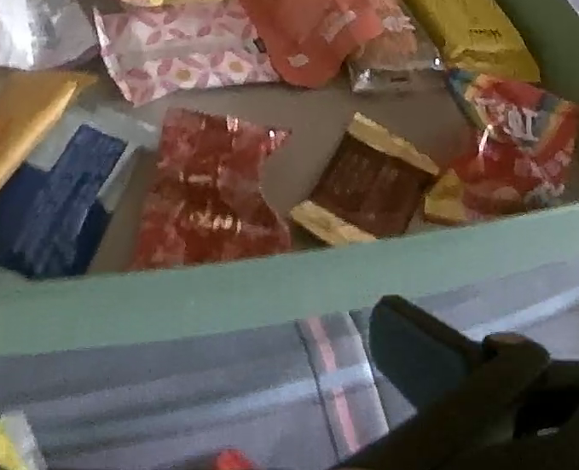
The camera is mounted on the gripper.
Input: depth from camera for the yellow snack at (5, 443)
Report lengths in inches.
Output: 7.7
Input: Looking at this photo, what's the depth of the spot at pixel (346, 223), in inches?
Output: 10.6
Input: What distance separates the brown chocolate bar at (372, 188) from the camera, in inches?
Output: 11.1
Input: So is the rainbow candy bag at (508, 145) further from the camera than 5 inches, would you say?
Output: yes
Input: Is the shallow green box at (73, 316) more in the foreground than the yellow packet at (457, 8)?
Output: yes
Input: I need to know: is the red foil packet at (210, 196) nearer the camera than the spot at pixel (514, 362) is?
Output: no
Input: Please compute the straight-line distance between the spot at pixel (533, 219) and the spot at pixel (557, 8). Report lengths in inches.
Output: 6.5
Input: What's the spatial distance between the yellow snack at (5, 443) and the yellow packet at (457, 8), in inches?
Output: 12.5
